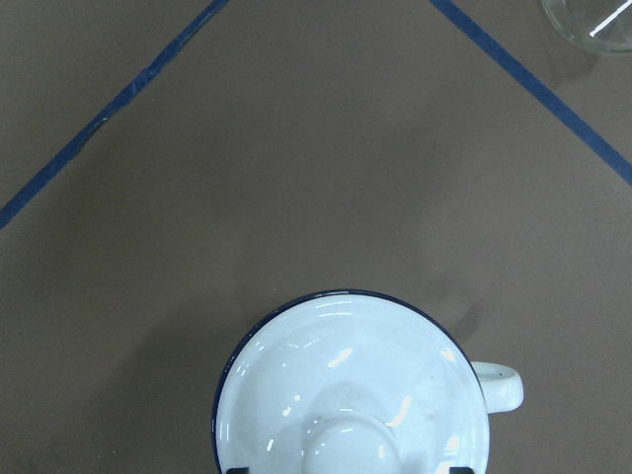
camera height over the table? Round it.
29 cm
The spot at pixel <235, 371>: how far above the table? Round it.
11 cm
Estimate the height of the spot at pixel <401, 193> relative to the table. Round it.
0 cm
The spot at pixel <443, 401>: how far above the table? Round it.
11 cm
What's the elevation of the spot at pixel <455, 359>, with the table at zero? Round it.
10 cm
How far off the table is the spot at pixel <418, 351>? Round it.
11 cm
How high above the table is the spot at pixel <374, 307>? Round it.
11 cm
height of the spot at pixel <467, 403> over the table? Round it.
10 cm
